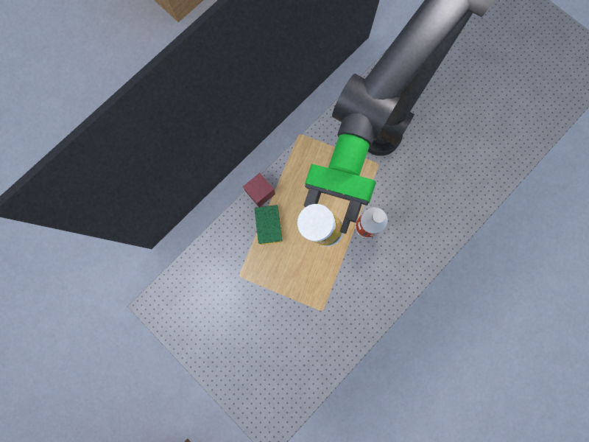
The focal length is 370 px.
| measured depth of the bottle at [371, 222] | 91 centimeters. |
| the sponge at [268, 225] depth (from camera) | 103 centimeters. |
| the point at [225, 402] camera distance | 98 centimeters. |
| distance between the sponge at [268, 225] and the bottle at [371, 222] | 29 centimeters. |
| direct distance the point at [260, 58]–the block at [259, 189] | 55 centimeters. |
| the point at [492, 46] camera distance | 114 centimeters. |
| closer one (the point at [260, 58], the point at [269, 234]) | The point at [269, 234]. |
